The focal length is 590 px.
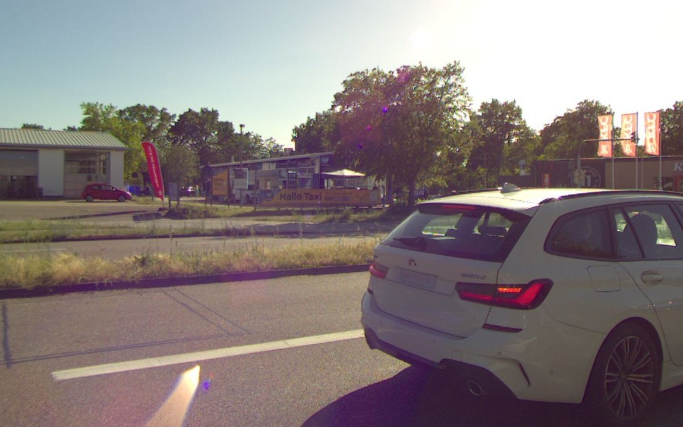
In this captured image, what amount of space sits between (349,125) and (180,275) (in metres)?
25.2

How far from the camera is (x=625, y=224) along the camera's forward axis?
4.08 meters

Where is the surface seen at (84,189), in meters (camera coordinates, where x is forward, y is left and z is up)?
(47.66, 21.11, 1.91)

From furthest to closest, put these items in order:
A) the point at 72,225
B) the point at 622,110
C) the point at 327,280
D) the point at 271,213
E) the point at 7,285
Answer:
the point at 622,110, the point at 271,213, the point at 72,225, the point at 327,280, the point at 7,285

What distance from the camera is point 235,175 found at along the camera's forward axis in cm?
3510

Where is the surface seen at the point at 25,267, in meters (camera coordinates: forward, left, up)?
(7.93, 4.29, -0.71)

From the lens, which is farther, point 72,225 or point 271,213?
point 271,213

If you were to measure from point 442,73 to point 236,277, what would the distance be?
87.6 feet

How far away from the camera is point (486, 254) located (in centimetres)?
345

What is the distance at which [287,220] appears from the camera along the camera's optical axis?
90.1 feet

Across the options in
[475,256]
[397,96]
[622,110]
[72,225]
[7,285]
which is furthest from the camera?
[622,110]

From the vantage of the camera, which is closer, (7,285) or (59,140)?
(7,285)

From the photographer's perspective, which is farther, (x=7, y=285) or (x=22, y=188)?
(x=22, y=188)

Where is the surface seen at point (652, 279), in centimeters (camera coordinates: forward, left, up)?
(389, -203, -41)

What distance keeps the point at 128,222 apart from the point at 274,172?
2901cm

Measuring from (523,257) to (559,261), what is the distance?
10.7 inches

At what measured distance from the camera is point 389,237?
4.14 metres

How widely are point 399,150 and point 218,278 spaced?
79.8 ft

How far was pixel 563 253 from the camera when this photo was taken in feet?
11.8

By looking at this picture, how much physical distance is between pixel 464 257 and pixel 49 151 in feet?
181

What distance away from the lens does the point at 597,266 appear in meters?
3.66

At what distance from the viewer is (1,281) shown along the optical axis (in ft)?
25.0

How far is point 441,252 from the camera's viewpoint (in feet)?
12.4
